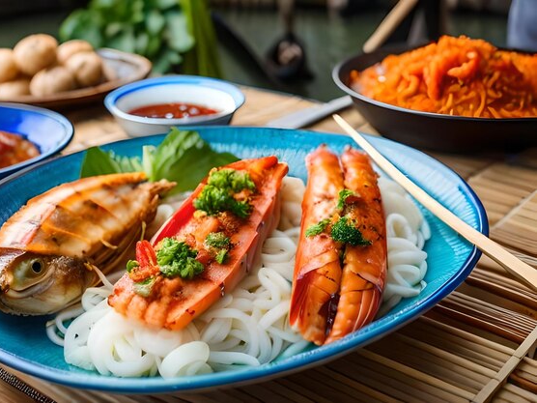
direct distance the white noodle at (x=236, y=311)–the chopped broccoli garnish at (x=225, y=193)	75 mm.
the green herb garnish at (x=161, y=160) to the small white bowl with sauce at (x=173, y=103) straight line	152 mm.
farthest of the white noodle at (x=236, y=311) and the small white bowl with sauce at (x=173, y=103)	The small white bowl with sauce.
point-to-point distance the point at (x=518, y=33)–the point at (x=281, y=294)	552 mm.
viewer distance to the chopped broccoli garnish at (x=225, y=193)	505 mm.
the green herb garnish at (x=161, y=160) camera range	577 mm.
